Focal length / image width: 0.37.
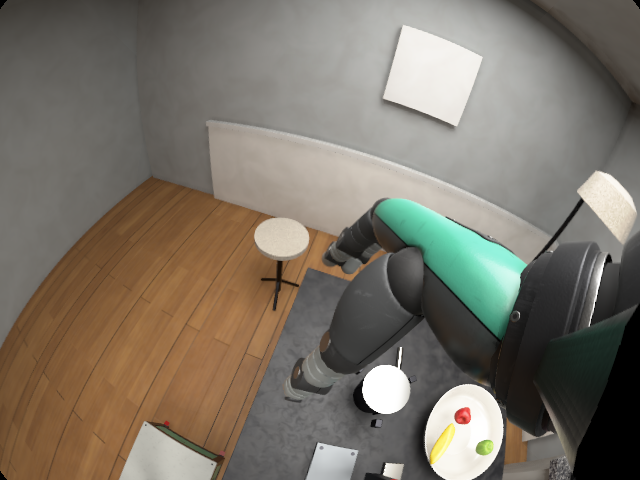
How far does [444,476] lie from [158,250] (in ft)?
8.35

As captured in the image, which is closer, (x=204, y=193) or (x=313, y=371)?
(x=313, y=371)

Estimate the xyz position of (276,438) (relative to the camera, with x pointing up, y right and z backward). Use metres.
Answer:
(-0.542, -0.119, -0.483)

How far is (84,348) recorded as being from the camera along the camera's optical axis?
1086 millimetres

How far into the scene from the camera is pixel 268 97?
1.74 m

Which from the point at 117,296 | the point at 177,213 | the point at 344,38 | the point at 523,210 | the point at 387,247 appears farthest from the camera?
the point at 177,213

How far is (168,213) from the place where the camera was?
2303 mm

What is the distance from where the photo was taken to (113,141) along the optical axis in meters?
1.87

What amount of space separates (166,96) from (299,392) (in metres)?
2.91

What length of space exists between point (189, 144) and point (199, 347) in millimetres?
2096

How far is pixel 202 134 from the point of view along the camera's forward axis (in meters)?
2.12

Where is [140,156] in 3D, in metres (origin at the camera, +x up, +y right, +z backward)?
(1.113, -2.393, -2.403)

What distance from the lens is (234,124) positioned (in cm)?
194.1

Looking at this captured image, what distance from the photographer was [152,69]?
5.437 feet

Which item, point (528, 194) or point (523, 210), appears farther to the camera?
point (523, 210)

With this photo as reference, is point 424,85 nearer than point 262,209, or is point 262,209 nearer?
point 424,85

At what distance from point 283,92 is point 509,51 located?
1844 mm

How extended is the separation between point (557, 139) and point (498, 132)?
640 millimetres

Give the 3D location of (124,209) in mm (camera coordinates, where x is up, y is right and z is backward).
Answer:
(374, -2397, -2211)

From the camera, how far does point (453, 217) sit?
1.96 metres

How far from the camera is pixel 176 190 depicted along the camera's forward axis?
2.61 metres

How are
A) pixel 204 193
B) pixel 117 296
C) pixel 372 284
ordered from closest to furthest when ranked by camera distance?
1. pixel 372 284
2. pixel 117 296
3. pixel 204 193

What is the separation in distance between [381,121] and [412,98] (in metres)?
0.32
